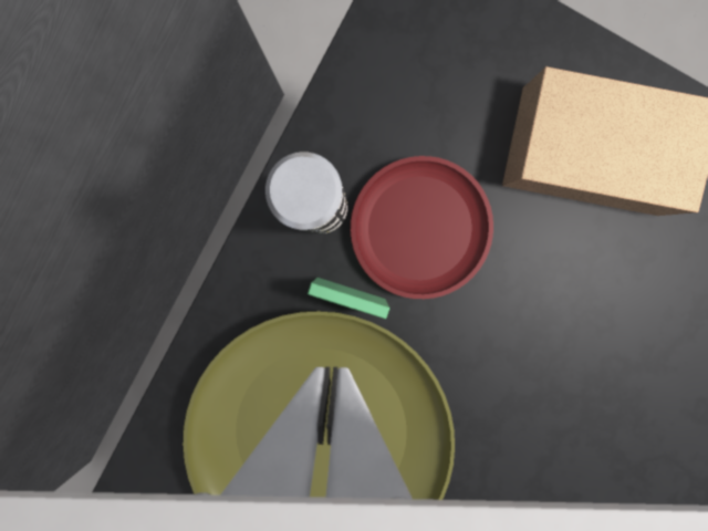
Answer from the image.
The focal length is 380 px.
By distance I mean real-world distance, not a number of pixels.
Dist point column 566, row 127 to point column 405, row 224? 0.167 metres
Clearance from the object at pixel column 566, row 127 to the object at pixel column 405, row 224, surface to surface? 0.024 metres
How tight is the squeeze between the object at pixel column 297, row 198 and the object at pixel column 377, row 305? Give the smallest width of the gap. 0.045 metres
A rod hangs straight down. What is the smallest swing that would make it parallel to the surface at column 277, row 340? 66 deg
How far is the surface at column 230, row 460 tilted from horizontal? 19 deg
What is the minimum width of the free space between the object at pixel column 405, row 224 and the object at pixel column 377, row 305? 0.010 metres
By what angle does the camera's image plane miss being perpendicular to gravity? 3 deg
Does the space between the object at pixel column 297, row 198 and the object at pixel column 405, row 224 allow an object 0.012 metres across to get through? no
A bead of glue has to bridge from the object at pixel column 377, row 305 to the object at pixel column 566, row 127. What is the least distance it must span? 0.166 metres
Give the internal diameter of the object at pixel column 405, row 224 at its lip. 0.132 metres
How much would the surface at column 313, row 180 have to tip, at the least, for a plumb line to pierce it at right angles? 0 deg
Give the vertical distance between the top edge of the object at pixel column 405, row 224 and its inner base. 0.013 metres
